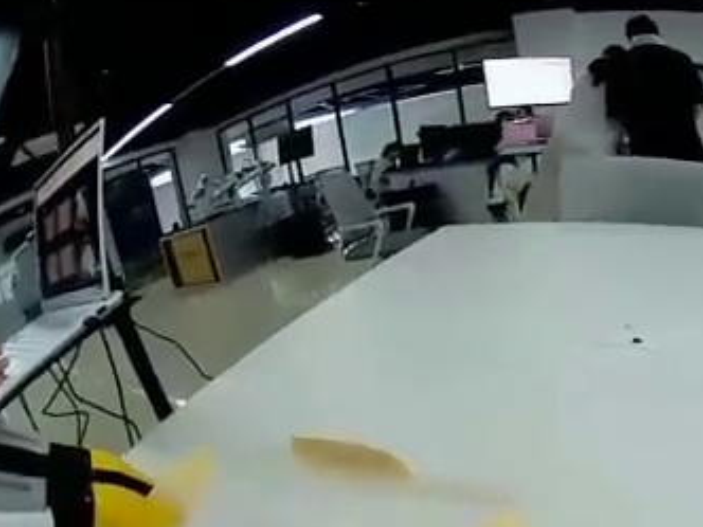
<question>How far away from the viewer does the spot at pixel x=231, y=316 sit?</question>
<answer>322.7 centimetres</answer>
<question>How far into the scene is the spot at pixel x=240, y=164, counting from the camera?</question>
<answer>586.3 centimetres</answer>
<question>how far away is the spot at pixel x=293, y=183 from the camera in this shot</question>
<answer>481.8 centimetres</answer>
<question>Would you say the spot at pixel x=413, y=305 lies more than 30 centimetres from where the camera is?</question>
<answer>Yes</answer>
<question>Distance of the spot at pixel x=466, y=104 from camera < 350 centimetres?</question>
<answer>No</answer>
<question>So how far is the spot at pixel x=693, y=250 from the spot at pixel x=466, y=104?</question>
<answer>423.8 centimetres</answer>
